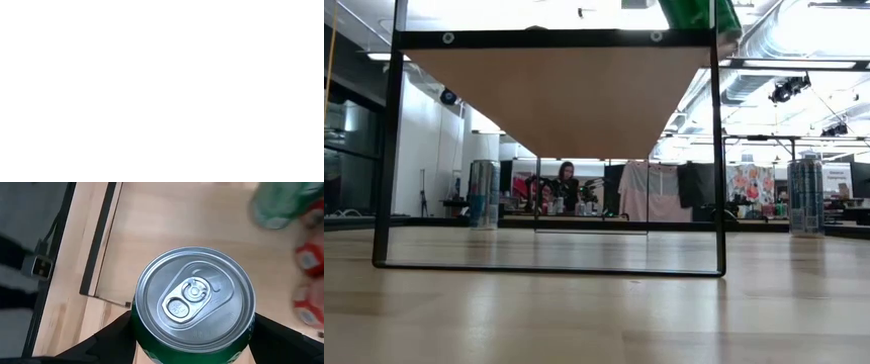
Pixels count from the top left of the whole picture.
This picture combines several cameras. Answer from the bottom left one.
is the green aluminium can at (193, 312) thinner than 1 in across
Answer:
no
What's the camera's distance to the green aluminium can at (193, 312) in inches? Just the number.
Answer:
3.2
